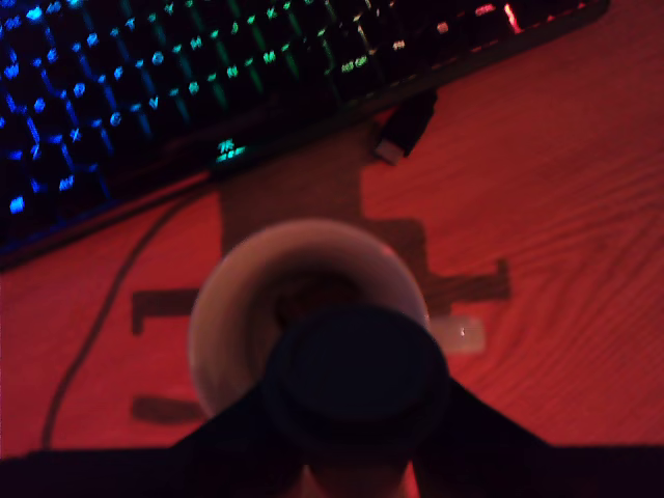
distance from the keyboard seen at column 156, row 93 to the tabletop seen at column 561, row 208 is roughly 8.2 inches
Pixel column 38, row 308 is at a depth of 9.0 inches.
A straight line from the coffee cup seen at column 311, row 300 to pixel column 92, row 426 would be 4.6 inches long.
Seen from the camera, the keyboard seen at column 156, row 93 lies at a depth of 8.5 inches.
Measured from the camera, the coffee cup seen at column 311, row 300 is 8.4 inches away.
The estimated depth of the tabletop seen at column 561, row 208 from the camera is 9.8 inches.
